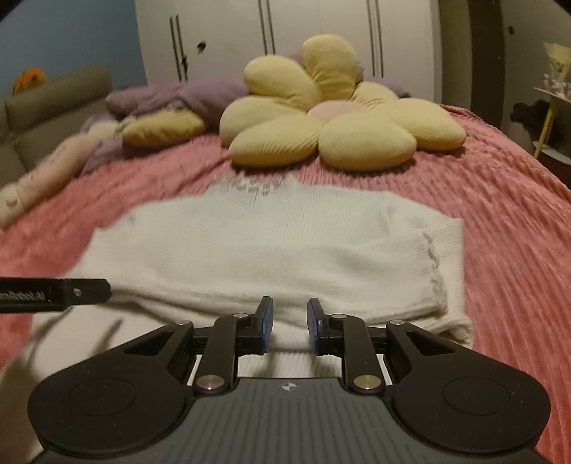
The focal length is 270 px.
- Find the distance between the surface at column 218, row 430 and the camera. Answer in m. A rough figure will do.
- 0.04 m
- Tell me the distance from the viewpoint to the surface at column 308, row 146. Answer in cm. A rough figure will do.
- 41 cm
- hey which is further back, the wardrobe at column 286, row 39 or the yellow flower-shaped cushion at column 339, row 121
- the wardrobe
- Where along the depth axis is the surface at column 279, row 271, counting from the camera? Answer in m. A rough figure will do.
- 0.22 m
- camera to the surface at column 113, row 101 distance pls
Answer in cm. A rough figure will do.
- 85 cm
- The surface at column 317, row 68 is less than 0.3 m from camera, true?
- nope
